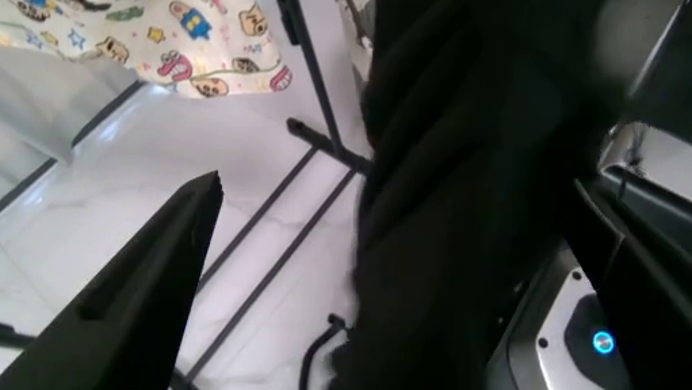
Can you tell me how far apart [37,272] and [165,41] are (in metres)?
0.963

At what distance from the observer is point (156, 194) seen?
1.288 m

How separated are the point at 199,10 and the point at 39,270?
1.036m

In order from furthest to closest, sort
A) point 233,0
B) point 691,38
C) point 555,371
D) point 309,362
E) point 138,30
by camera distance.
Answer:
point 309,362
point 138,30
point 233,0
point 691,38
point 555,371

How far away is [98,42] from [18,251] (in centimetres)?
97.1

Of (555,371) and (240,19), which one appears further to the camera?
(240,19)

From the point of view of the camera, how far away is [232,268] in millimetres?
1144

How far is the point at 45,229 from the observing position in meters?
1.279

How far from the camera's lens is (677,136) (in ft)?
1.209

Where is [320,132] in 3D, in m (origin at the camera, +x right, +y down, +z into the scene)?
(-0.074, -0.184, 1.292)

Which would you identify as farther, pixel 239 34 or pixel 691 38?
pixel 239 34

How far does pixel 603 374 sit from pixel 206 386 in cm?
92.4

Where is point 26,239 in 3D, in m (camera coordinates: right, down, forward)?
(-0.929, 0.129, 1.272)

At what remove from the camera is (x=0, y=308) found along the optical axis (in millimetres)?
1182

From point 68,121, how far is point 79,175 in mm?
172

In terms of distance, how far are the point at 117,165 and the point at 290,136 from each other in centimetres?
54.9

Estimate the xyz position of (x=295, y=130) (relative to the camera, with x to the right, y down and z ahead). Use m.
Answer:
(-0.145, -0.187, 1.286)

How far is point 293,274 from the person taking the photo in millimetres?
1115

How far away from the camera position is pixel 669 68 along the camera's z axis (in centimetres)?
40.2

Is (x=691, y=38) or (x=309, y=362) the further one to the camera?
(x=309, y=362)

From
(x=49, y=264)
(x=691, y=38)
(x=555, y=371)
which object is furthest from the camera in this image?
(x=49, y=264)

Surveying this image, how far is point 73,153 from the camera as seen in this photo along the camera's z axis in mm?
1386

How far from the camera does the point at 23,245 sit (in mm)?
1262
